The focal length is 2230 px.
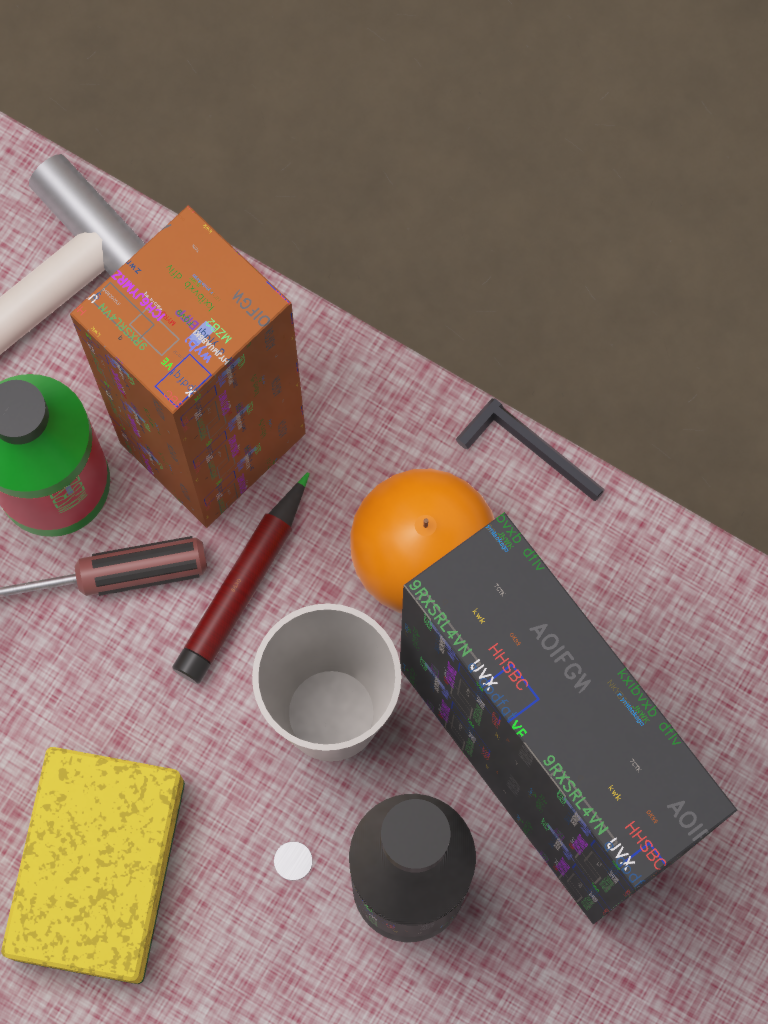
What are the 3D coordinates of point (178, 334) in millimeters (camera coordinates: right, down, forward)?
(-96, -83, 1042)

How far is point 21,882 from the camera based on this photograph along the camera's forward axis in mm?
1154

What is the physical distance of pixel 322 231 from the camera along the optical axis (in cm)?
203.5

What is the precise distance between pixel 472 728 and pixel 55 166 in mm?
409

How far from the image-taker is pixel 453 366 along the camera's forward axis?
2001mm

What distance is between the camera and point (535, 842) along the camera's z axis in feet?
3.859

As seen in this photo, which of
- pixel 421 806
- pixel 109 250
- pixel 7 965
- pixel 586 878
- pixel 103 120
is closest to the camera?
pixel 421 806

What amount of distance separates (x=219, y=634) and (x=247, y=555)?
4.6 centimetres

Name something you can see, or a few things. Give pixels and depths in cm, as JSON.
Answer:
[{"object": "bottle", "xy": [48, 457], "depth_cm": 113.6}, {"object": "sponge", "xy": [94, 865], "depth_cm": 115.6}]

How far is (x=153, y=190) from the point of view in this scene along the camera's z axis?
2.045m

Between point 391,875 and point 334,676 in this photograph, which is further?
point 334,676

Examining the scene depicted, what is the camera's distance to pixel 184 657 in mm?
1202

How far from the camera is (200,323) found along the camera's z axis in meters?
1.043

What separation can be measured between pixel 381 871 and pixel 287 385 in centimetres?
26.7

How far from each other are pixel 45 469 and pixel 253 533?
13.6 centimetres

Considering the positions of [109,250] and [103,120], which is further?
[103,120]

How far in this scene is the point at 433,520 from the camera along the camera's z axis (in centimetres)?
116.3

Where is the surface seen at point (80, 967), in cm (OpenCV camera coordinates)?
(-15.5, 23.3, 114.3)
